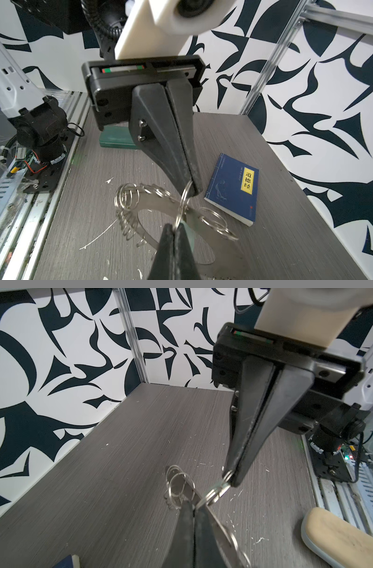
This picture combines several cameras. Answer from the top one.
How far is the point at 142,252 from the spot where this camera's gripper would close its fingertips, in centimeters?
28.1

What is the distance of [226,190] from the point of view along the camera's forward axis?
17.76 inches

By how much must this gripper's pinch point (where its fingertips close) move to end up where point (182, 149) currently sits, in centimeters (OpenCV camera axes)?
(0.6, -4.5, 1.8)

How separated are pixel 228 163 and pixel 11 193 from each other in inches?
22.13

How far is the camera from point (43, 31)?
462mm

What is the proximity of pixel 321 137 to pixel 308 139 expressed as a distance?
37 mm

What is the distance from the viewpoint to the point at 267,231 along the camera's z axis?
41.6 cm

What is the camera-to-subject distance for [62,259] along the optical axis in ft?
0.868

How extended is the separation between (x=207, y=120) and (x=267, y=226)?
16.41 inches

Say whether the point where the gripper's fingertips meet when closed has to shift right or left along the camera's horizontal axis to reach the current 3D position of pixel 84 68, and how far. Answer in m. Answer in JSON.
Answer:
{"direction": "left", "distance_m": 0.061}

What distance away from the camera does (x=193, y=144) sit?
0.116m

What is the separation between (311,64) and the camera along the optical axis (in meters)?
0.580

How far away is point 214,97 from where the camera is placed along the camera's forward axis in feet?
2.548

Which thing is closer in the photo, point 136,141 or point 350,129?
point 136,141

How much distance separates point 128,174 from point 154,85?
0.359 metres

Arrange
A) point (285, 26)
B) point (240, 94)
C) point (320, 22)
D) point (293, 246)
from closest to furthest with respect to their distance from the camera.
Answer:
point (293, 246) → point (320, 22) → point (285, 26) → point (240, 94)

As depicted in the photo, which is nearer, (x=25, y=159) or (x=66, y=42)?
(x=25, y=159)

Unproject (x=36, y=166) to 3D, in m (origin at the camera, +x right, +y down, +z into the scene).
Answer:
(-0.363, 0.059, 0.349)

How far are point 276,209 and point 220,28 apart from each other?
591 mm

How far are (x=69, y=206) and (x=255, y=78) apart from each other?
0.822 m

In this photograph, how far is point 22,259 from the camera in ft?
0.816

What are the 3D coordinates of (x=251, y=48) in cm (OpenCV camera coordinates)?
(25.7, -34.6, 66.1)

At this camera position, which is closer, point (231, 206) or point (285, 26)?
point (231, 206)

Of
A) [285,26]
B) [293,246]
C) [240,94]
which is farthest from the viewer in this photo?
[240,94]

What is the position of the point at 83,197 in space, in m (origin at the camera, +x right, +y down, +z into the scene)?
(-0.242, 0.126, 0.346)

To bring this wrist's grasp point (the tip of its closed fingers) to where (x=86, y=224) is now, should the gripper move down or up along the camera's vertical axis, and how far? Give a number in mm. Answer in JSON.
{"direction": "down", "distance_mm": 116}

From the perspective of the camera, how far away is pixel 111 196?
1.198ft
